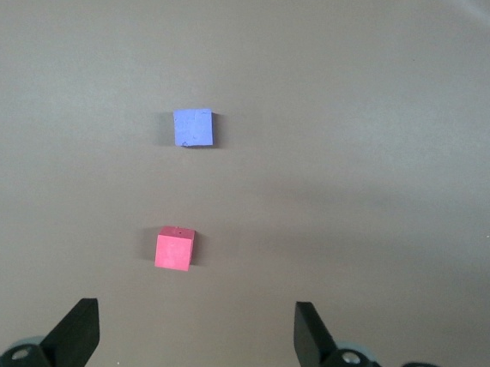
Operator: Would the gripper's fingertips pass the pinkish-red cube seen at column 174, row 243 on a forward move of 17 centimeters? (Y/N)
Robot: N.
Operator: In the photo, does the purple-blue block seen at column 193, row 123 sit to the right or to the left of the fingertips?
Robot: Left.
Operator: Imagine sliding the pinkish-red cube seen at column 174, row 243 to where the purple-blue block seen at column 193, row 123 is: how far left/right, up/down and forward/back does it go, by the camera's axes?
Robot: 3.5 centimeters to the right; 20.2 centimeters up; 3.3 centimeters back.
